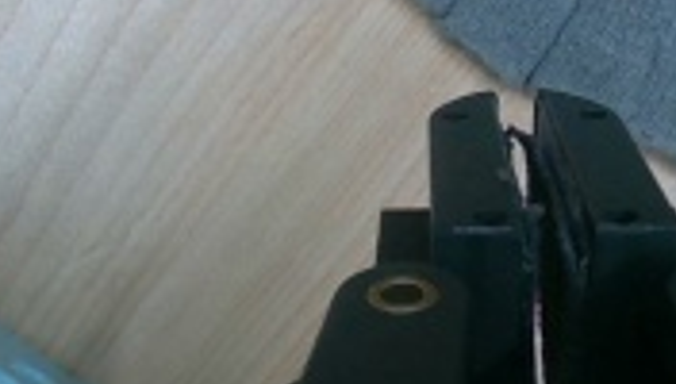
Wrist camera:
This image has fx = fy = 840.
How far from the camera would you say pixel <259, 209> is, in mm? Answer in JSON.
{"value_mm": 188}
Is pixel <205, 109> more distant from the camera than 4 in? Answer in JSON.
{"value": true}
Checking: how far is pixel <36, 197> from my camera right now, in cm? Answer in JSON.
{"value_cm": 18.9}
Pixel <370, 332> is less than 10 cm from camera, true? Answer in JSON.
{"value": true}
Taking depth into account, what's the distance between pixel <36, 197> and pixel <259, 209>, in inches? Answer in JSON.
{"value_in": 1.8}
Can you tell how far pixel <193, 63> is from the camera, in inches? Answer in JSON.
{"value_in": 7.6}
